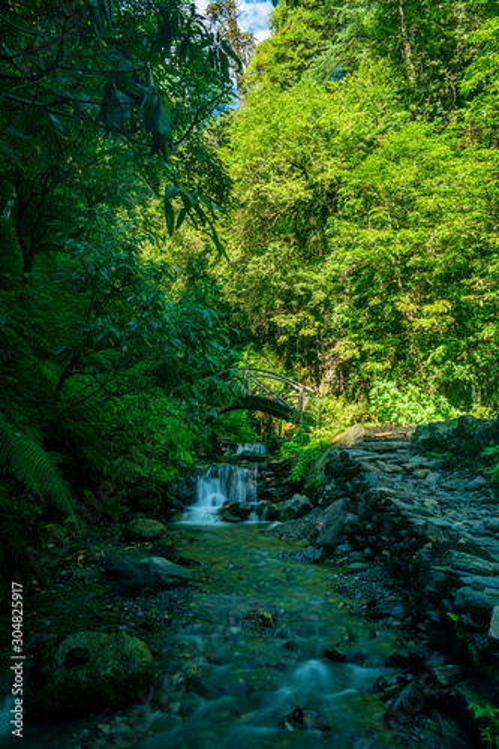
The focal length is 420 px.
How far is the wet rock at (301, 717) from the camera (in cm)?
259.7
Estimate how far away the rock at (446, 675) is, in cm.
248.4
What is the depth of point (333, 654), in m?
3.205
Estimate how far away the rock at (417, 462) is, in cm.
628.5
